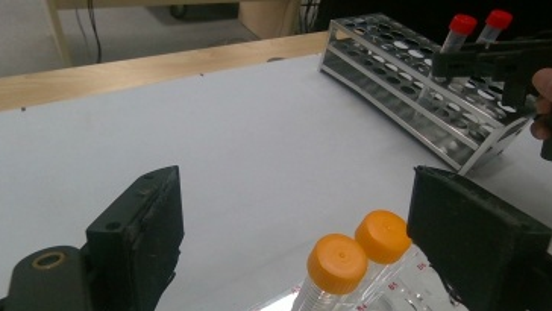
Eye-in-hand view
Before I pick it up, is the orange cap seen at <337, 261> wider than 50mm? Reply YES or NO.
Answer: NO
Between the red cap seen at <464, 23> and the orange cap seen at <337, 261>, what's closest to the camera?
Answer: The orange cap.
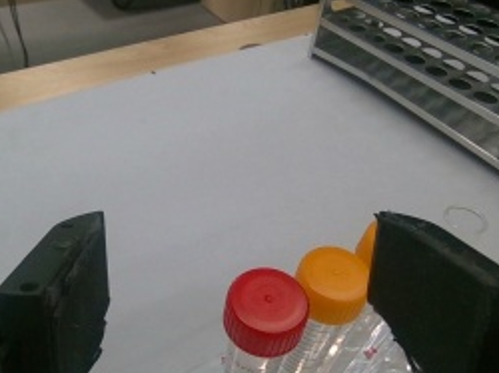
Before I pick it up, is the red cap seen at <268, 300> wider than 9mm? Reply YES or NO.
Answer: YES
